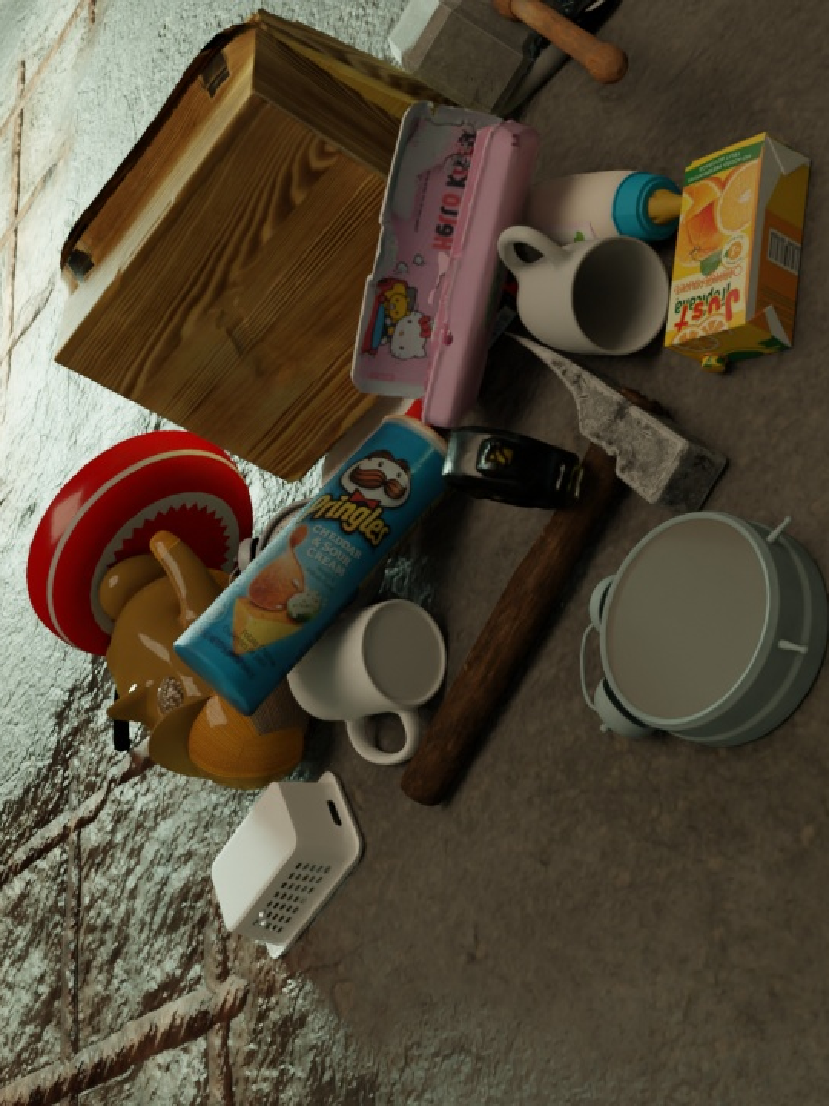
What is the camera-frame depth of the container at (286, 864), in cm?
103.1
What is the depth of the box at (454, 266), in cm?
94.2
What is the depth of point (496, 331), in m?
1.000
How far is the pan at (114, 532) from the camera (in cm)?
122.1
